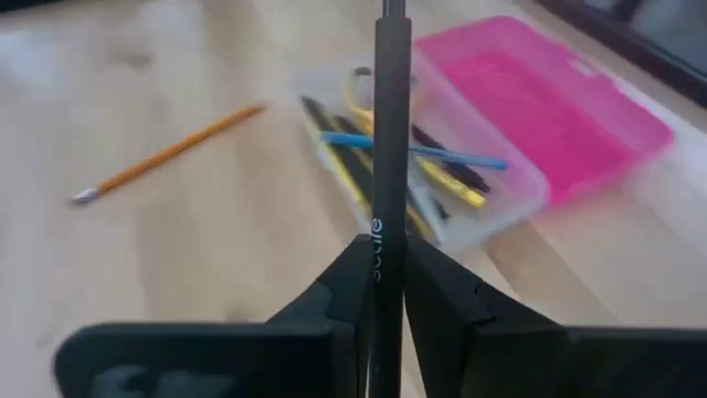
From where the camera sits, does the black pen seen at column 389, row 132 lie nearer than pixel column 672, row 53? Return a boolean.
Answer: True
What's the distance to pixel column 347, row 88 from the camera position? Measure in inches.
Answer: 13.6 inches
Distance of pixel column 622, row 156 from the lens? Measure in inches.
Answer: 12.3 inches
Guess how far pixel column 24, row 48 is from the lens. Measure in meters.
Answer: 0.438 meters
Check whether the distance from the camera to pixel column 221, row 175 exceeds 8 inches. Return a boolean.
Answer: True
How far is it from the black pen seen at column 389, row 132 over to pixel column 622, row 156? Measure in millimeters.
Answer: 312 millimeters
